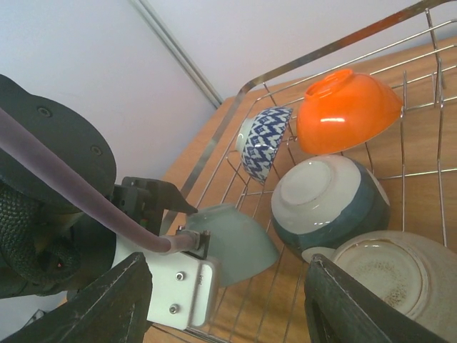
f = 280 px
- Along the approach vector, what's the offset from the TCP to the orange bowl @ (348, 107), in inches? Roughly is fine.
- 8in
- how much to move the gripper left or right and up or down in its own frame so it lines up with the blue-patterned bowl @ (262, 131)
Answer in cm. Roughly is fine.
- right 4cm, down 4cm
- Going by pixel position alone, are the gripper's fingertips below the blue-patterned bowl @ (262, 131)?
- yes
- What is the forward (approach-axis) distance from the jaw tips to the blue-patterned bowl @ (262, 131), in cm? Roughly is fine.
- 27cm
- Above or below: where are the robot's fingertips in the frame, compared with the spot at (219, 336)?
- above
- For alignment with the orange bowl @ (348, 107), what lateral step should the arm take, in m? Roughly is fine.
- right 0.12m
